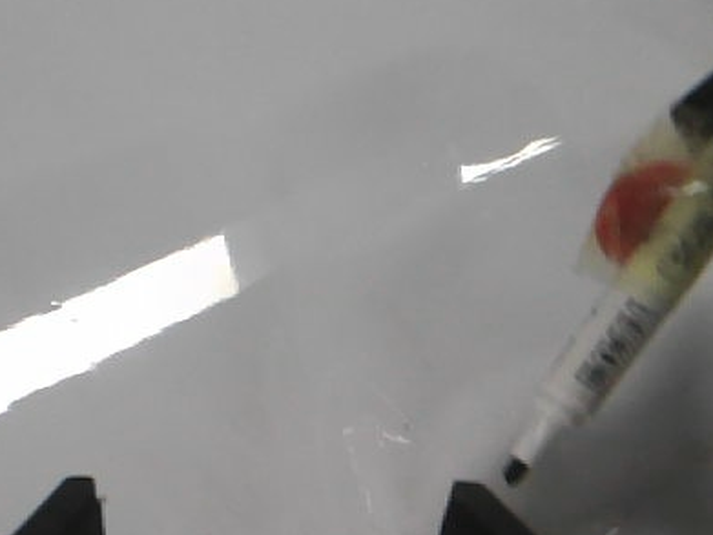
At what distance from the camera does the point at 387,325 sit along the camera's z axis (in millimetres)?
294

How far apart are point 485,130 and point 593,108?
0.061 meters

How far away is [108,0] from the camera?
32.2 centimetres

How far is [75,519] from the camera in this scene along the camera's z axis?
0.095 m

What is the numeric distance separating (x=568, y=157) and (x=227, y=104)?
0.143 meters

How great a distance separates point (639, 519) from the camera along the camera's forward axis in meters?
0.293

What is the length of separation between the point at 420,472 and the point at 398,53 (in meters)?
0.177

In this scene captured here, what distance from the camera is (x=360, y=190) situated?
321 millimetres

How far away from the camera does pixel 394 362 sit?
28.8cm

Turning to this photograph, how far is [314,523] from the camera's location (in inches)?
9.86

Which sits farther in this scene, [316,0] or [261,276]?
[316,0]

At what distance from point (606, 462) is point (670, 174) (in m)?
0.124

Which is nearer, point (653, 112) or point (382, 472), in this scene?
point (382, 472)

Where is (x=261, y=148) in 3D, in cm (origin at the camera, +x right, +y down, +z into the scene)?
(-3.3, -4.1, 31.3)

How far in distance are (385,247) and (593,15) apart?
0.628 ft

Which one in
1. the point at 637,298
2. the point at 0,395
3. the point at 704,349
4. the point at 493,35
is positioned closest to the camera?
the point at 637,298

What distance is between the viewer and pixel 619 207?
221mm

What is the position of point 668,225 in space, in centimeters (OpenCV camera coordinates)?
(6.8, -0.9, 20.6)

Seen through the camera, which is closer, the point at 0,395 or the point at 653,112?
the point at 0,395

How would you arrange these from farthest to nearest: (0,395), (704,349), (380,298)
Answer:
(704,349)
(380,298)
(0,395)

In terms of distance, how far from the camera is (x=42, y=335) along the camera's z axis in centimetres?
24.8

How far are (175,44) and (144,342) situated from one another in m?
0.121

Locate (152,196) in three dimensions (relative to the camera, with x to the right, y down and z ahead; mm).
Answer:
(-66, -23, 286)
